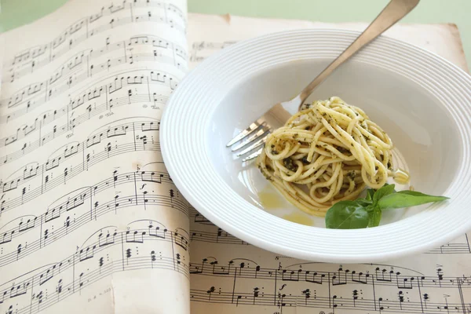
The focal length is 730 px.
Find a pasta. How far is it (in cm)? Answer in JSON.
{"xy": [327, 156], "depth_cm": 56.9}
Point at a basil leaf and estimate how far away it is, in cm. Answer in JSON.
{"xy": [407, 199], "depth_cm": 49.8}
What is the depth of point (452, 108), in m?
0.556
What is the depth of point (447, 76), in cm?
57.2
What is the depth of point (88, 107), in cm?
57.1
